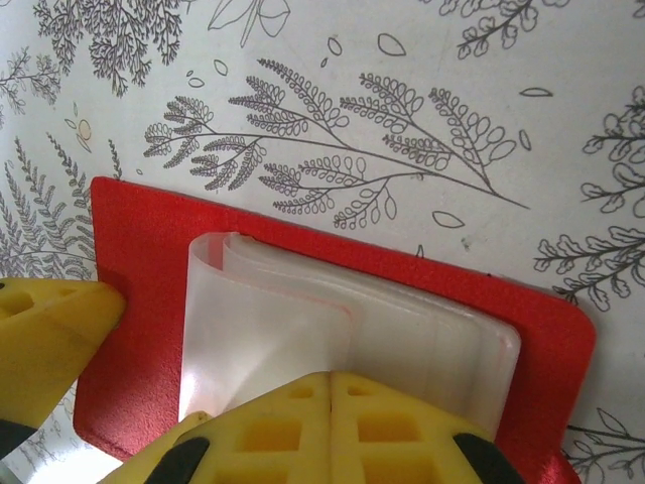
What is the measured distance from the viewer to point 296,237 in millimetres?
100

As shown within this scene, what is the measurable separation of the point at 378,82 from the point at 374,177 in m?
0.02

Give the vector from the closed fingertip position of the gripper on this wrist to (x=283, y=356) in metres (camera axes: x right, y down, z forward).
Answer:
(-0.012, -0.006, 0.007)

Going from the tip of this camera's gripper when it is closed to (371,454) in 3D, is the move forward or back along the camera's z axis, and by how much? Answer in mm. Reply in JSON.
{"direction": "back", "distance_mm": 35}

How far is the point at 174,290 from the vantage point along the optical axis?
129mm

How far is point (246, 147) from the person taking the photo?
0.10m

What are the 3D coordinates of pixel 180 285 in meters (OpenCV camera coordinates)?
(-0.047, 0.014, 0.127)

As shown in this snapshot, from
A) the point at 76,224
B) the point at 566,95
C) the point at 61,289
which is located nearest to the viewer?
the point at 566,95

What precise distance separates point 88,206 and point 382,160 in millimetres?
124

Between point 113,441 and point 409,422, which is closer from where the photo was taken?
point 409,422

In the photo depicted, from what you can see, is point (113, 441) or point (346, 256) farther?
point (113, 441)

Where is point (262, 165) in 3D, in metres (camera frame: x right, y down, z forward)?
(-0.016, -0.020, 0.102)

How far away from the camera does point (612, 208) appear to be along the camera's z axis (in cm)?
6.5

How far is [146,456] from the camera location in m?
0.09

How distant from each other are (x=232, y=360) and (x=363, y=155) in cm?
6.7

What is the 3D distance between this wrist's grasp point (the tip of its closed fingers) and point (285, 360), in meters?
0.01

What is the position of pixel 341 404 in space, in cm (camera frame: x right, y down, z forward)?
(0.3, 3.0, 7.3)

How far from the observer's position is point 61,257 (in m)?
0.17

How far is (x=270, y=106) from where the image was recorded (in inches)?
3.83

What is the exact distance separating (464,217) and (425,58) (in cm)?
3.2

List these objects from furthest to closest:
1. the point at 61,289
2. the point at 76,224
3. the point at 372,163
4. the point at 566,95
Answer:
1. the point at 76,224
2. the point at 61,289
3. the point at 372,163
4. the point at 566,95

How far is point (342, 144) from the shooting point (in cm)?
8.9

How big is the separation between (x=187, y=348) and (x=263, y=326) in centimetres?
3.4

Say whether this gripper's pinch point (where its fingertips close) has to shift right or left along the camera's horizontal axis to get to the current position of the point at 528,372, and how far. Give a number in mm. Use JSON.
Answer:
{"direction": "right", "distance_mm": 38}

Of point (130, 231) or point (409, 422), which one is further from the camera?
point (130, 231)

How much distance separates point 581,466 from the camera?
7.6 centimetres

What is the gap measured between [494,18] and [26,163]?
7.54 inches
